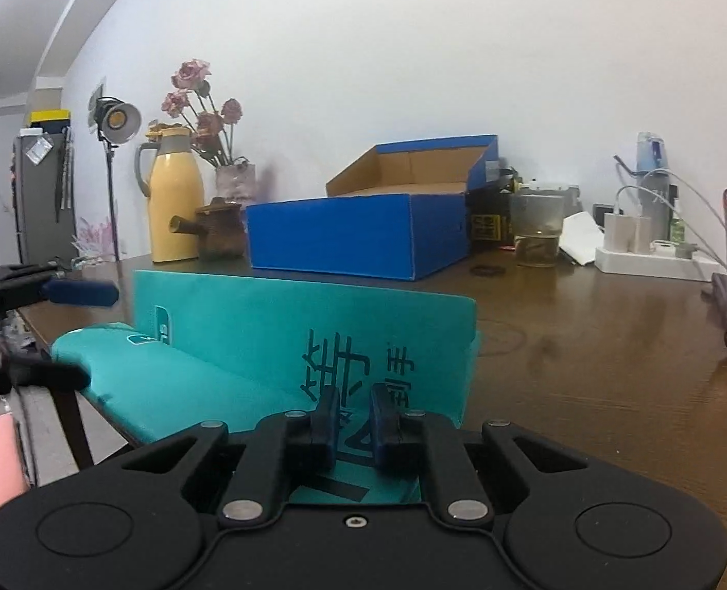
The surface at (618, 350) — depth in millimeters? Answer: 240
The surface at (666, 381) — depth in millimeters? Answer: 190
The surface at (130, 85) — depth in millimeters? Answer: 1439
